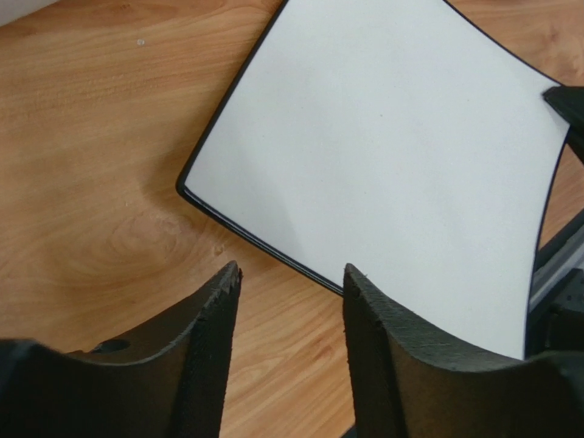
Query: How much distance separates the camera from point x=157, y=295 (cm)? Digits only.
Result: 18.6
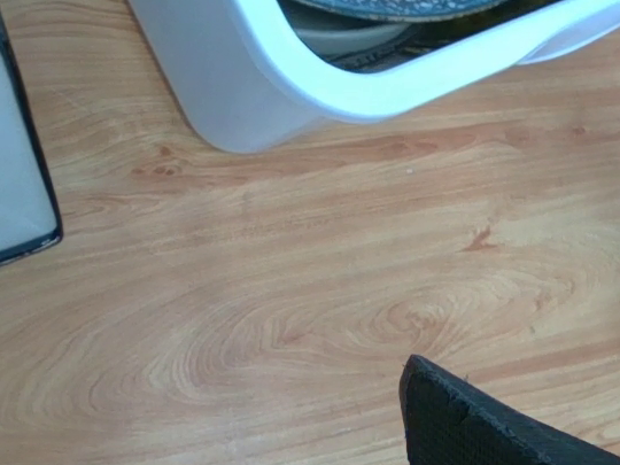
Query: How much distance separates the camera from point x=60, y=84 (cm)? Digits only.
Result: 36.7
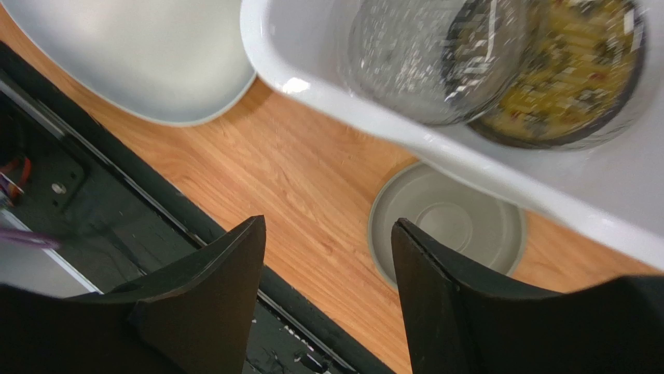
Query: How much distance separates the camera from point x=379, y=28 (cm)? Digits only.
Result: 30.1
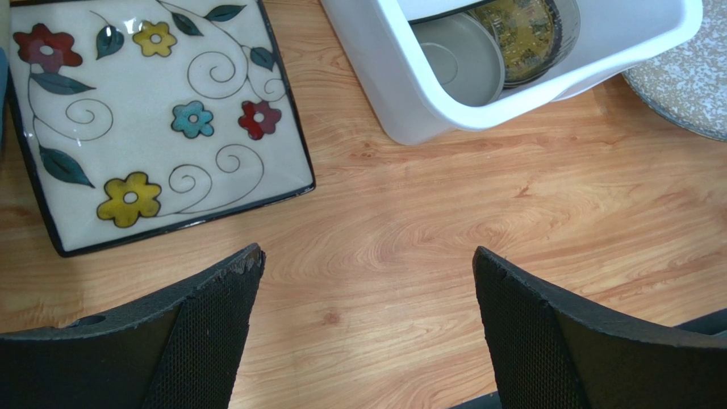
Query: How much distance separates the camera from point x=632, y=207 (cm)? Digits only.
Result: 47.9
